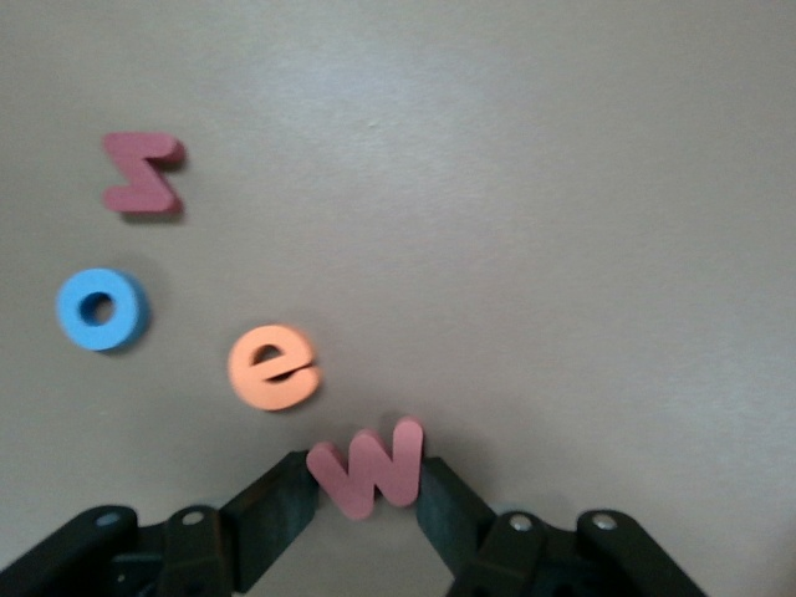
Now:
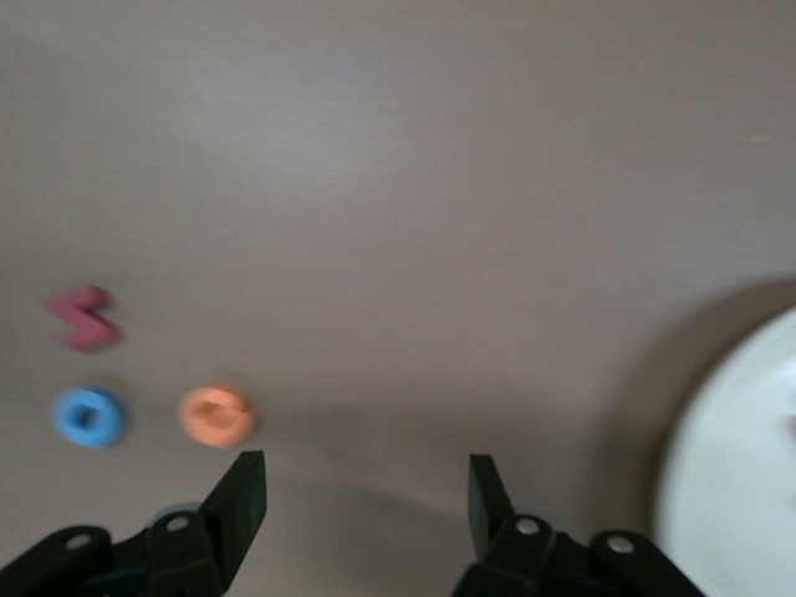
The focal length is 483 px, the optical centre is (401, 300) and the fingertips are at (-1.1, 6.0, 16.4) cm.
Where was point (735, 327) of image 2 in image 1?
out of view
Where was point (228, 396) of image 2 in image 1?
[294, 337]
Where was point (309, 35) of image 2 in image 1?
out of view
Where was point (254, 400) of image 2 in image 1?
[322, 355]
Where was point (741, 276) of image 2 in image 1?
out of view
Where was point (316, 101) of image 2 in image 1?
out of view
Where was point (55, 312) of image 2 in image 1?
[112, 156]
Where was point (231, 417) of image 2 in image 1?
[287, 369]
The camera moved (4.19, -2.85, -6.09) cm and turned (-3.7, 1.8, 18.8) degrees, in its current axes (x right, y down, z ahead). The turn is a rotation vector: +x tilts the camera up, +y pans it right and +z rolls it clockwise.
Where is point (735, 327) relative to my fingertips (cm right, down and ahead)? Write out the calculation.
Match in image 1: out of view, so can't triangulate
Depth ≈ 21.4 cm
Right of the camera ≈ 15.0 cm
Down from the camera ≈ 1.2 cm
From the fingertips = (right, down, depth) − fingertips = (15.0, 1.2, 21.4) − (-1.1, 6.0, 16.4) = (16.1, -4.8, 5.0) cm
Would the fingertips close on that exact spot? no
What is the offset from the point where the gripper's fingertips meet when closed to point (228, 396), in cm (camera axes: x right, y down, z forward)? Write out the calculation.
Match in image 1: (294, 337)
Lens distortion: small
With the camera's turn undone = (294, 337) rotated by (3.7, -1.8, -18.8) degrees = (291, 341)
Disparity in x = 291 − 228 = 63 px
Pixels from centre = 291 − 401 = -110 px
Depth = (focal length × move right − pixels from centre × move ahead) / disparity = (483 × 4.19 − (-110) × (-6.09)) / 63 = (2023.77 − 669.9) / 63 = 1353.87 / 63 = 21.5 cm
Right of the camera = (x − centre x) × depth / focal length = (228 − 401) × 21.5 / 483 = -7.7 cm
Down from the camera = (y − centre y) × depth / focal length = (396 − 300) × 21.5 / 483 = 4.3 cm
From the fingertips = (right, down, depth) − fingertips = (-7.7, 4.3, 21.5) − (-1.1, 6.0, 16.4) = (-6.6, -1.7, 5.1) cm
Would the fingertips close on that exact spot? no
